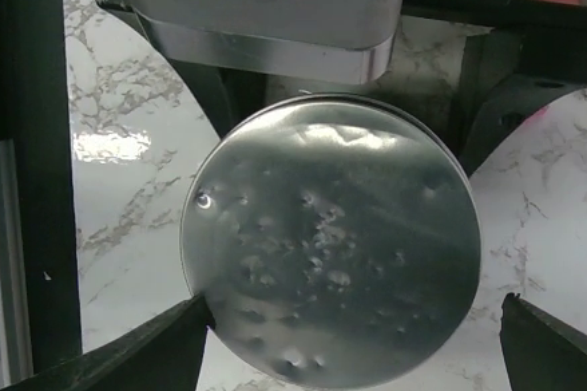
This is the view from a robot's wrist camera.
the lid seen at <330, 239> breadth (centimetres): 8
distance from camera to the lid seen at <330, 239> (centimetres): 14
